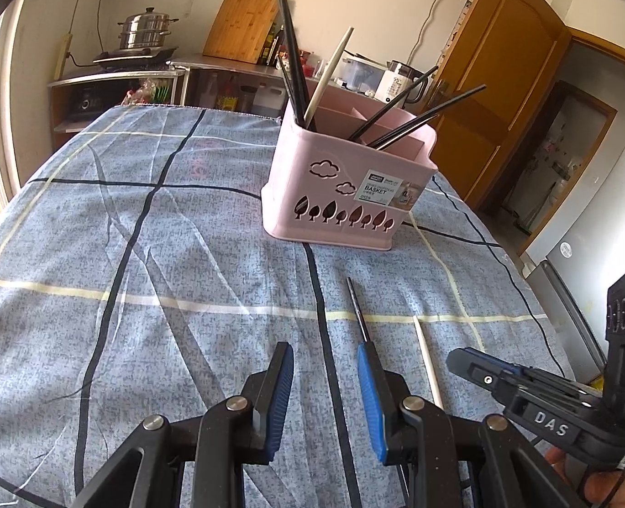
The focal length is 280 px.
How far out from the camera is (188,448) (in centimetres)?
6.1

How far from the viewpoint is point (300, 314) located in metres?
0.21

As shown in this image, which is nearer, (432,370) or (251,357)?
(251,357)

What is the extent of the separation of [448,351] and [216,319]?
0.662ft

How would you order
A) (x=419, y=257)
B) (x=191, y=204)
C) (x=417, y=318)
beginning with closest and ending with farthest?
(x=417, y=318) → (x=191, y=204) → (x=419, y=257)

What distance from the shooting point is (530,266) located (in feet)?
6.90

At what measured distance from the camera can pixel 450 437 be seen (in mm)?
56

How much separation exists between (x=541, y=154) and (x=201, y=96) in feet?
11.80

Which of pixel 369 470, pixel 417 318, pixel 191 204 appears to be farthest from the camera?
pixel 191 204

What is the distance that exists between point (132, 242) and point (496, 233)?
10.469 ft

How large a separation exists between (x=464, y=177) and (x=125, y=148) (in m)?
1.83

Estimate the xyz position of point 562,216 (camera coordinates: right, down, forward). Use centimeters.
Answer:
(239.2, -43.3, 188.7)

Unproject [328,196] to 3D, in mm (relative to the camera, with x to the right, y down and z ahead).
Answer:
(14, -53, 253)

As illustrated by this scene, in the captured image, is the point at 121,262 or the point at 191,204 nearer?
the point at 121,262

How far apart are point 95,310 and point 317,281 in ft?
0.60

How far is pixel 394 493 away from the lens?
124mm

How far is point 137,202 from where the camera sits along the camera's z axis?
242 millimetres

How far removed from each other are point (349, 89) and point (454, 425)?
154.4 cm

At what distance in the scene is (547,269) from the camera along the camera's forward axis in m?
0.77

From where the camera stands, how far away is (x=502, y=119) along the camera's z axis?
1.29 metres

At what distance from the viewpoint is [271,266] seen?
0.774 ft

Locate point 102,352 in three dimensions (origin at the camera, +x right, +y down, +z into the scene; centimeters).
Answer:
(-13.8, 6.0, 13.6)
